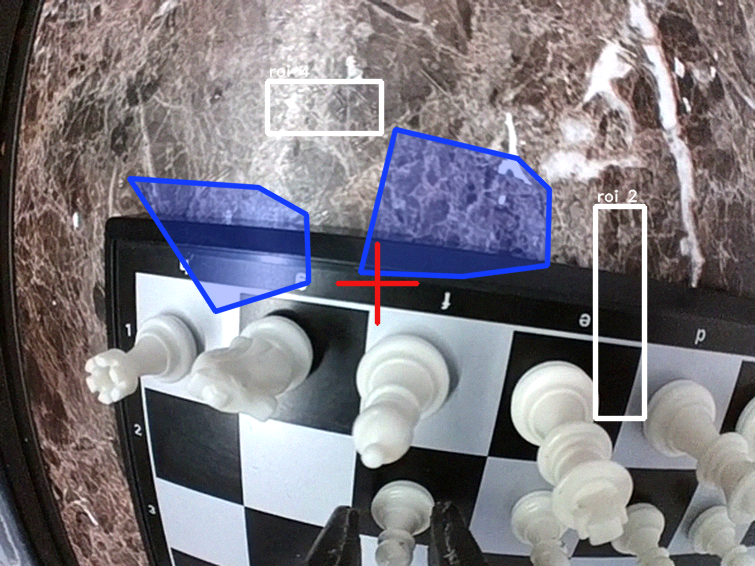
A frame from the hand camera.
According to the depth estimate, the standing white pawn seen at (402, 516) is 0.09 m from the camera.
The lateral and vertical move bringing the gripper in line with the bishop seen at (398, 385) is 0.00 m right and 0.04 m up.
